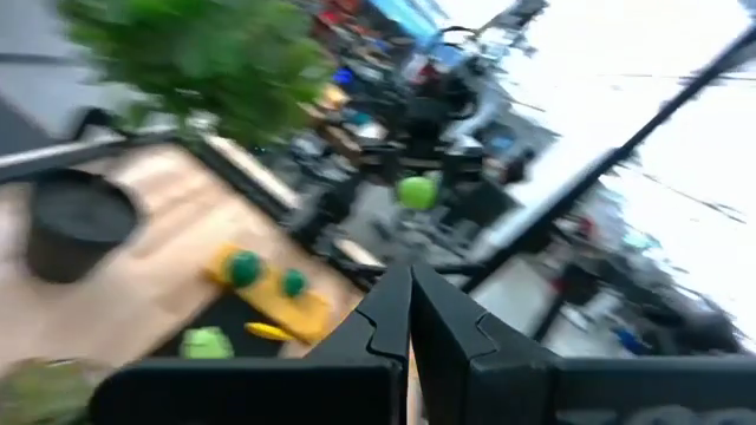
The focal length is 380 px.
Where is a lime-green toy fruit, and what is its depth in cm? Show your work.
Location: (416, 189)
Endpoints: (416, 176), (416, 209)
Size in the image = 209 − 176 = 33 px
Real size ≈ 5.0 cm
Depth = focal length × real size / size in the image = 380 × 5.0 / 33 = 57.6 cm
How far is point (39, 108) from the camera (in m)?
1.855
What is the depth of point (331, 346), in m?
0.062
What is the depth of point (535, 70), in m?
4.109
